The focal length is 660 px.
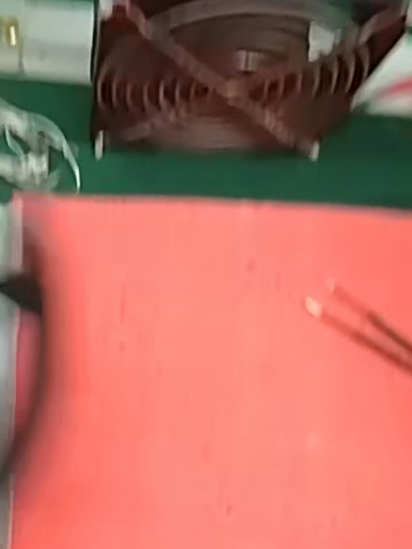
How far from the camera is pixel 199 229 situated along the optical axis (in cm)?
36.1

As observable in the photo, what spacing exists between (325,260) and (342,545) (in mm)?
147

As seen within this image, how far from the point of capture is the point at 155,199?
36.2 cm

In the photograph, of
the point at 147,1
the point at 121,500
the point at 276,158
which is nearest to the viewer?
the point at 147,1

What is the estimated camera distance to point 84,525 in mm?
310

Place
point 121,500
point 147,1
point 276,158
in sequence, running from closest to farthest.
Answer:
point 147,1
point 121,500
point 276,158

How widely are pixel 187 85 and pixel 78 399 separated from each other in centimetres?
15.3

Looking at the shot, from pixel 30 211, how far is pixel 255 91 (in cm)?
12.0

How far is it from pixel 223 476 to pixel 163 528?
4.1cm

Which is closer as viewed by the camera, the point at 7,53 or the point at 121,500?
the point at 121,500

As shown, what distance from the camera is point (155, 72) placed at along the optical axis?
30.9 centimetres

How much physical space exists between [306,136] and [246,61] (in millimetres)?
84

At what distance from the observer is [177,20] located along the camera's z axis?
275 mm

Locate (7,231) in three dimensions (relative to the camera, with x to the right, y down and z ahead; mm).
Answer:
(-103, -23, 343)

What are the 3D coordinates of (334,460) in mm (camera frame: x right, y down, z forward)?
(66, 97, 346)

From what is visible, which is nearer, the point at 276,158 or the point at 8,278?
the point at 8,278

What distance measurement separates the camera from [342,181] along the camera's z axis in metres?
0.41

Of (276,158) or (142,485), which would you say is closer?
(142,485)

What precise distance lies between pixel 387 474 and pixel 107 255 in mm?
184

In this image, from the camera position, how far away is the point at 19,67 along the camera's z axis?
37.1 cm

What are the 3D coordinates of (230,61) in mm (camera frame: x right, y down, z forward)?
(7, -85, 304)

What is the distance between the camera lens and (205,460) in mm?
332

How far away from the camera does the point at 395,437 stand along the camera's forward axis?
0.36 meters
